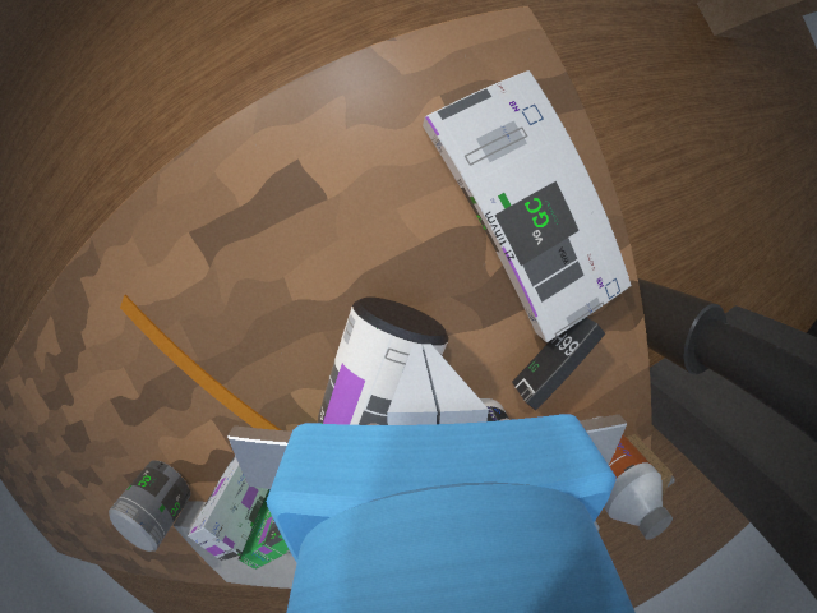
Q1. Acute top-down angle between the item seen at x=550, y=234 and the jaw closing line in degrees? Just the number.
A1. 59

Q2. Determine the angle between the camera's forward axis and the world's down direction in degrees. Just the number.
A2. 15

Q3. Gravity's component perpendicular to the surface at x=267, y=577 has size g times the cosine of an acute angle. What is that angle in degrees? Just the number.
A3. 0

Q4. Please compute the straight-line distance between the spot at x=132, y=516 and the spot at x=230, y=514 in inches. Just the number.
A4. 6

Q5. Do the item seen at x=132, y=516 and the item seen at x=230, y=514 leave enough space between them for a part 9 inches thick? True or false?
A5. false

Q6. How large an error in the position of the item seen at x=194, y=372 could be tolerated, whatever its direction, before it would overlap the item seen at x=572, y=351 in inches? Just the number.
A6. 9

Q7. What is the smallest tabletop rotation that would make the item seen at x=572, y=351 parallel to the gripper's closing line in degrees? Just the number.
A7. 50

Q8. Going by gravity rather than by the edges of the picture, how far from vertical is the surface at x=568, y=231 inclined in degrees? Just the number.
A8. 90

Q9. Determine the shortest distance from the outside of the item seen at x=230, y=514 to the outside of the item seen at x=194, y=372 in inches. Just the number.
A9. 1

